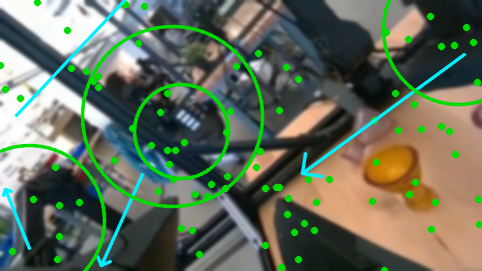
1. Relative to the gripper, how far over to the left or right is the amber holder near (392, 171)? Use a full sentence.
The side offset from the fingertips to the amber holder near (392, 171) works out to 22.7 centimeters to the right.
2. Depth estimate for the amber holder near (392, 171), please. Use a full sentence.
The depth at the amber holder near (392, 171) is 36.5 centimeters.
